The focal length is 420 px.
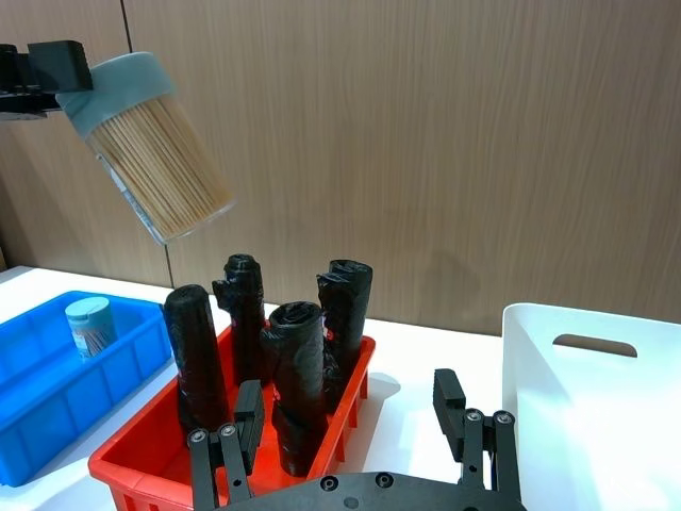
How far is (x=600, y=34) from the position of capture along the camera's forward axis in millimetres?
446

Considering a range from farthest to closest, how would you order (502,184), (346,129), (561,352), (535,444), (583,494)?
(346,129), (502,184), (561,352), (535,444), (583,494)

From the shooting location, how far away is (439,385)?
151 millimetres

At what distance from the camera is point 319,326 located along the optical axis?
1.131 feet

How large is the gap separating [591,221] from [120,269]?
0.77m

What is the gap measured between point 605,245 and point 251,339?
1.470 feet

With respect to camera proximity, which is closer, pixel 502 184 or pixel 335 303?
pixel 335 303

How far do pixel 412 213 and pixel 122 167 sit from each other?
442 mm

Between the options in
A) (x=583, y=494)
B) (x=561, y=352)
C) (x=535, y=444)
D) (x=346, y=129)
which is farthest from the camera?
(x=346, y=129)

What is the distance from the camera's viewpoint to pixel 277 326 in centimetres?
32.8

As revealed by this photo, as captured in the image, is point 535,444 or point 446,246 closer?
point 535,444

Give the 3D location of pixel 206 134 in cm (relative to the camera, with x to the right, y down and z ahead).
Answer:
(-19.9, -18.4, 63.4)

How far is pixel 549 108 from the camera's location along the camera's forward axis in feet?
1.59

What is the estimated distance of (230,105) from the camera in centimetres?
60.5

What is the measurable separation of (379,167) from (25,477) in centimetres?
50.8

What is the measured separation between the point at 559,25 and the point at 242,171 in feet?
1.47

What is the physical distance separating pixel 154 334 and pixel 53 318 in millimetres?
158

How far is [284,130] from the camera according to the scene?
0.59 metres

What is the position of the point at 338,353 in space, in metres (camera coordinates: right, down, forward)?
(0.001, 0.103, 0.442)

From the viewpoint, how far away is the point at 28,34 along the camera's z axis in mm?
658

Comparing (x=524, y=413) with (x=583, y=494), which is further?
(x=524, y=413)

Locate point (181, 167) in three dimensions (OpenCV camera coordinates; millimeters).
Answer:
(-73, -41, 194)

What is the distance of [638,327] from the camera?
0.42 m
